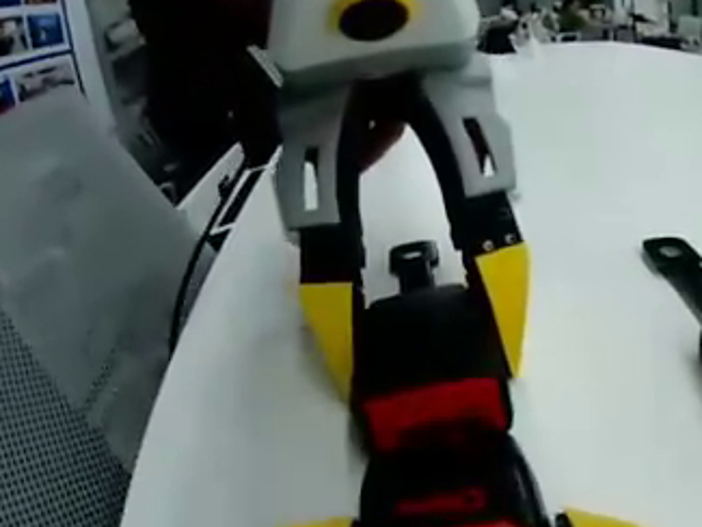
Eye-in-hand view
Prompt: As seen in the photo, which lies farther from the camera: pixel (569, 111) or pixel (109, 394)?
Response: Pixel (569, 111) sits farther back.

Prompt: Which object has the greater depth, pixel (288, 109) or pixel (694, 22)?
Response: Farther: pixel (694, 22)

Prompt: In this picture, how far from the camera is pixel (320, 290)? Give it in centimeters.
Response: Estimated at 17.5 cm.

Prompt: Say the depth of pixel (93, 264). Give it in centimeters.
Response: 25.1 cm or so.

